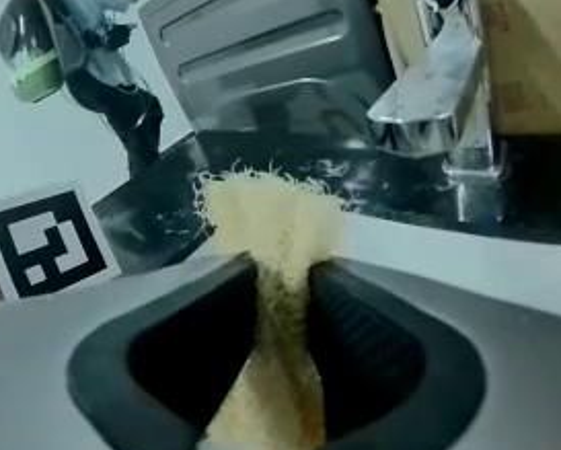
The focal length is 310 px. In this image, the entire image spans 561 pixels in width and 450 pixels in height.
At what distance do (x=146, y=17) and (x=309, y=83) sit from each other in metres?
0.400

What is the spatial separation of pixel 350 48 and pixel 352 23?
0.131ft

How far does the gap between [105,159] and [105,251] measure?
2029 millimetres

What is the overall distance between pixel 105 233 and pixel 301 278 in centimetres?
37.5

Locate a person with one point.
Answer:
[83, 50]

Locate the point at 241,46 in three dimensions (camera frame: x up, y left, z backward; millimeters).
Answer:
(315, 73, -491)

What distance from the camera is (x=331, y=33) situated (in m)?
0.404

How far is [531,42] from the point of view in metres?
0.166

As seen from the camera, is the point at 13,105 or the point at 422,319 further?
the point at 13,105

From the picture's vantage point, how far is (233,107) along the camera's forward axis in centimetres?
61.1

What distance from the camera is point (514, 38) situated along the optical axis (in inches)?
6.77

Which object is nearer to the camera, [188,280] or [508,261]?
[188,280]

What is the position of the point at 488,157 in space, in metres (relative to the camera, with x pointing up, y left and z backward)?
(0.041, -0.157, -0.209)

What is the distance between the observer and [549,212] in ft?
0.586

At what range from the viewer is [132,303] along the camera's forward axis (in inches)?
3.13

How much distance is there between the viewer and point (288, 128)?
58.3 cm

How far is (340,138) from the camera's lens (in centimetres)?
36.1

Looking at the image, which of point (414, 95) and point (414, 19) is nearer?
point (414, 95)
